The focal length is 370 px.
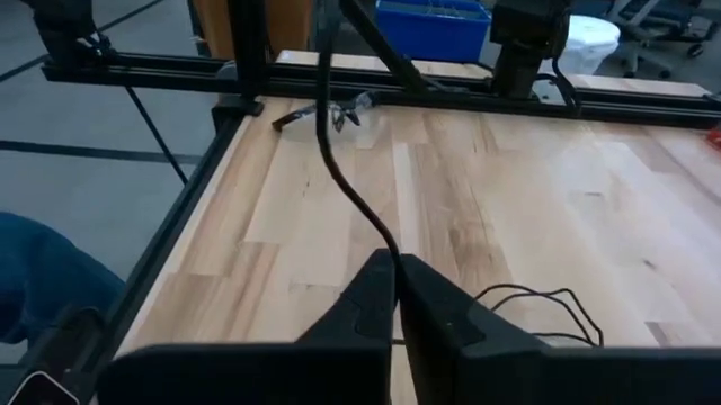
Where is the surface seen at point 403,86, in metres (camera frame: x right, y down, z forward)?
(0.057, -0.161, 0.494)

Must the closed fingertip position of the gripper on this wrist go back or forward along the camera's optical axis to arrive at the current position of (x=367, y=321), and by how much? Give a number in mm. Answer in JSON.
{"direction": "back", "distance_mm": 44}

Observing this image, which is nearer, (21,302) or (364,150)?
(364,150)

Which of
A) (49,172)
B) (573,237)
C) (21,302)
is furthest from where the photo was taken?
(49,172)

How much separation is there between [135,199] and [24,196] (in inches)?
16.00

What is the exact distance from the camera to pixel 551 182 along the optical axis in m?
0.394

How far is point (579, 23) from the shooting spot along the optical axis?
1526 millimetres

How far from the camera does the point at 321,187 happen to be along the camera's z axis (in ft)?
1.177

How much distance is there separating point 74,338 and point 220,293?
0.084 metres

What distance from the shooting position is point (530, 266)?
301 millimetres

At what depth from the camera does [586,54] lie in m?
1.429

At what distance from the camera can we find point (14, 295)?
0.467 meters

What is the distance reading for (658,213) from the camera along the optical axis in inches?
14.44

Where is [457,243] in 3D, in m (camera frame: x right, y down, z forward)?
(0.083, 0.034, 0.315)

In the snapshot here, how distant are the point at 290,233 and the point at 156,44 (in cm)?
285.3

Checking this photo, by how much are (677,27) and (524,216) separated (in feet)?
11.885

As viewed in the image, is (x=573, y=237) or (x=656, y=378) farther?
(x=573, y=237)

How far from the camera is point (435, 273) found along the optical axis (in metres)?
0.089

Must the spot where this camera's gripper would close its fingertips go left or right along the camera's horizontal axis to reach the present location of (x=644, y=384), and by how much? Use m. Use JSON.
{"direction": "right", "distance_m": 0.018}

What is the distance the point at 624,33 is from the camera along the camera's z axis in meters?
2.979

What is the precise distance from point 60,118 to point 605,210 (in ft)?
7.501

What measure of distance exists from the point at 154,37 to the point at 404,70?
286.5cm

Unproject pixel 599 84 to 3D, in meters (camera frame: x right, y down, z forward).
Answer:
(0.410, -0.207, 0.622)

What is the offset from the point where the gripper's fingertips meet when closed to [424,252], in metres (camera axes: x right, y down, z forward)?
(0.041, 0.021, 0.195)

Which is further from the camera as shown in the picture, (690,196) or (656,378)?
(690,196)

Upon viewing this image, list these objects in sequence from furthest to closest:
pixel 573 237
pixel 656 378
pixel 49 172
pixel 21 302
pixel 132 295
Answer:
pixel 49 172
pixel 21 302
pixel 573 237
pixel 132 295
pixel 656 378

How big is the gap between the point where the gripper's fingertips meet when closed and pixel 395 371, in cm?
14.6
